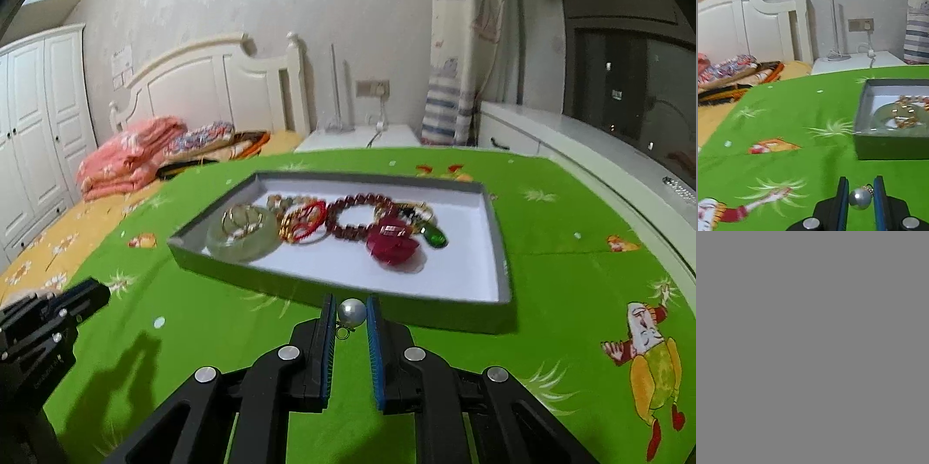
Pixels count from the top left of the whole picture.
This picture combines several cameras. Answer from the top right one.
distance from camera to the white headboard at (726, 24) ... 1336 millimetres
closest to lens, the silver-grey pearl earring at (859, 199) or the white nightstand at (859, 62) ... the silver-grey pearl earring
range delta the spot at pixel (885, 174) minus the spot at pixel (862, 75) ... -274 millimetres
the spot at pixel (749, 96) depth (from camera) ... 477 millimetres
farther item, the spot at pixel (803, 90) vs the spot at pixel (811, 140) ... the spot at pixel (803, 90)
